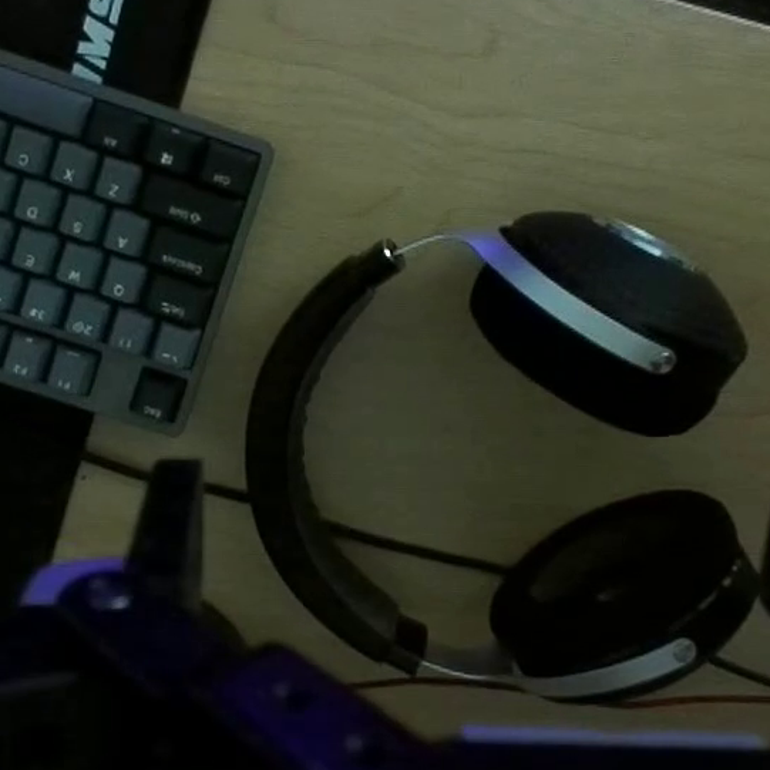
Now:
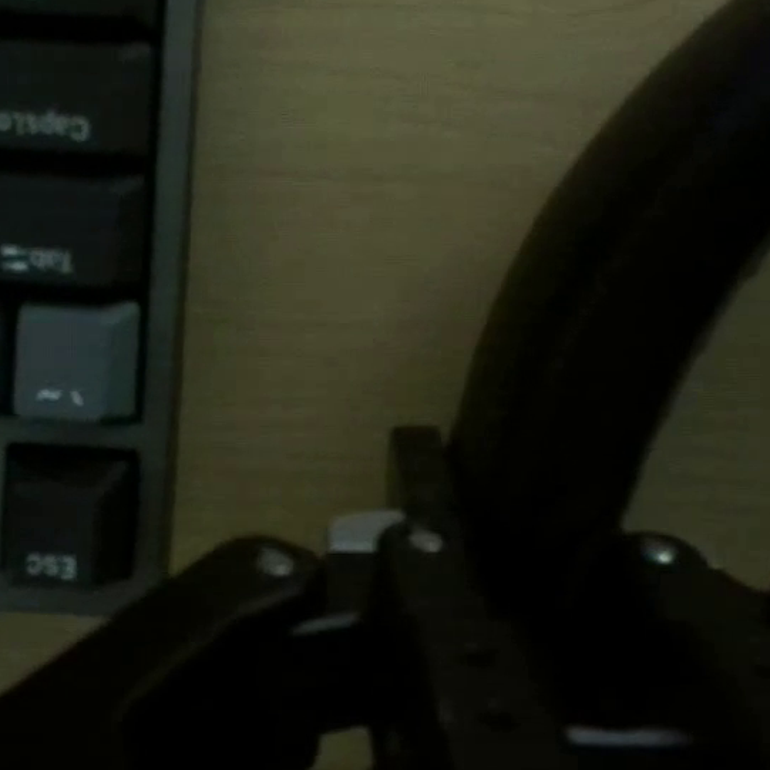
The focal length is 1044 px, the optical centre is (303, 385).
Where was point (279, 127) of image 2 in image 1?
[267, 275]
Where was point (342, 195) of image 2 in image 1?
[283, 305]
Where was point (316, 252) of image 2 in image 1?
[269, 323]
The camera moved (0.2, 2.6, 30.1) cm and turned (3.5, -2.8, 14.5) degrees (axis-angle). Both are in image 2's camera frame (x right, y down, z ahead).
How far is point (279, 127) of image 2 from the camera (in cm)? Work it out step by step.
Match in image 1: (267, 275)
Lens distortion: small
Without the rotation = (267, 275) rotated by (-3.5, 2.8, -14.5) degrees = (299, 345)
Shift in y = 345 - 127 = 218 px
Pixels from centre = 345 - 385 = -40 px
Depth = (focal length × move down - pixels from centre × move ahead) / shift = (1044 × 2.6 - (-40) × 30.1) / 218 = (2714.4 - (-1204)) / 218 = 3918.4 / 218 = 18.0 cm
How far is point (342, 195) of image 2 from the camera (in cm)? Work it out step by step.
Match in image 1: (283, 305)
Lens distortion: small
Without the rotation = (283, 305) rotated by (-3.5, 2.8, -14.5) degrees = (322, 369)
Shift in y = 369 - 195 = 174 px
Pixels from centre = 369 - 385 = -16 px
Depth = (focal length × move down - pixels from centre × move ahead) / shift = (1044 × 2.6 - (-16) × 30.1) / 174 = (2714.4 - (-481.6)) / 174 = 3196 / 174 = 18.4 cm
